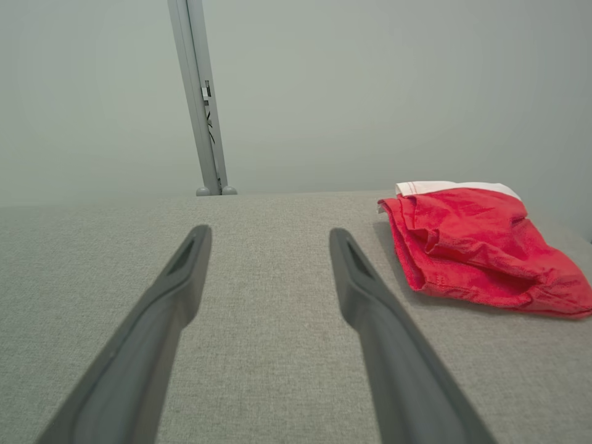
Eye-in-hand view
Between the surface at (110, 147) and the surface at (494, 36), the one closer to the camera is the surface at (494, 36).
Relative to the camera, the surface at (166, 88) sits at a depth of 65 cm.
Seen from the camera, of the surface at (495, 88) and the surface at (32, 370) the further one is the surface at (495, 88).
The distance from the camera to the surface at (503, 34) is 59 cm.
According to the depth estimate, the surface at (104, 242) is 36 cm from the camera.
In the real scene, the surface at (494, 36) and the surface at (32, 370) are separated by 85 cm, point to point.
